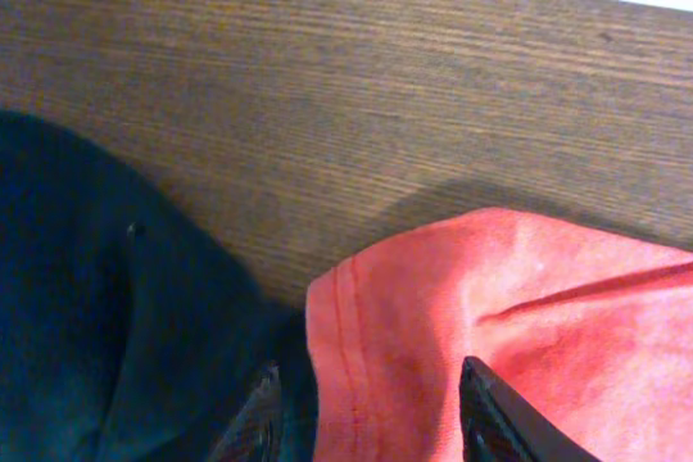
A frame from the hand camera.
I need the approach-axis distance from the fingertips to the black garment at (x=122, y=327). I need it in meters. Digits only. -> 0.016
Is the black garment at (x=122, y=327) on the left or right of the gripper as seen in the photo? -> left
